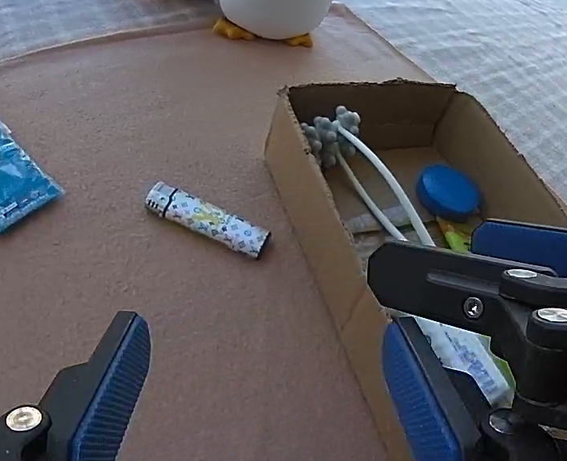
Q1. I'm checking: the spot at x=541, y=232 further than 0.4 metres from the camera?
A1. no

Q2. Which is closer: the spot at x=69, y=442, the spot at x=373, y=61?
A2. spot at x=69, y=442

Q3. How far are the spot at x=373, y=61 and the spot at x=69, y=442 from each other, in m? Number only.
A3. 0.493

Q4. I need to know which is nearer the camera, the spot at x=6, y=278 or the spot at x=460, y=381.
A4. spot at x=460, y=381

